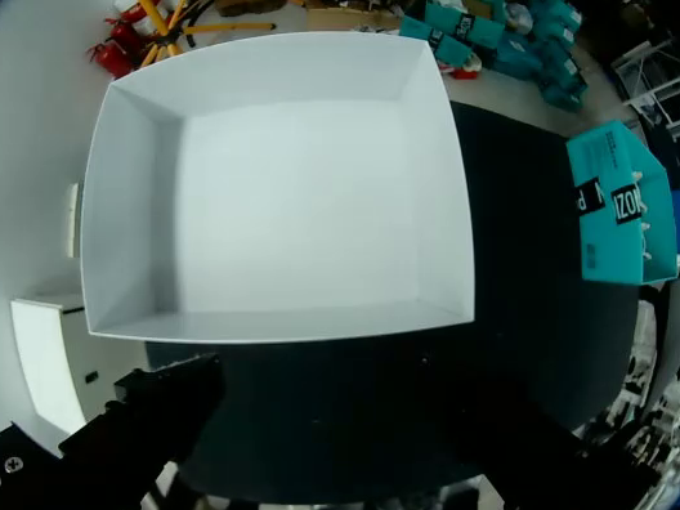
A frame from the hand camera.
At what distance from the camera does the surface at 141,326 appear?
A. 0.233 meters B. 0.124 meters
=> A
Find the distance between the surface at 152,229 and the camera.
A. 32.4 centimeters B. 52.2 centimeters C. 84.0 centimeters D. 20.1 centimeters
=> A
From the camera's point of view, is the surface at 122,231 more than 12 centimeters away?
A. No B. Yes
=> B
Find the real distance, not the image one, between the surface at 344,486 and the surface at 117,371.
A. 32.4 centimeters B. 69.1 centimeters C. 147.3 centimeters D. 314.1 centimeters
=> C
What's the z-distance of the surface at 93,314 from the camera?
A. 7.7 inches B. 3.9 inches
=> A
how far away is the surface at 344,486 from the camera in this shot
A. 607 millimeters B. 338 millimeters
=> B
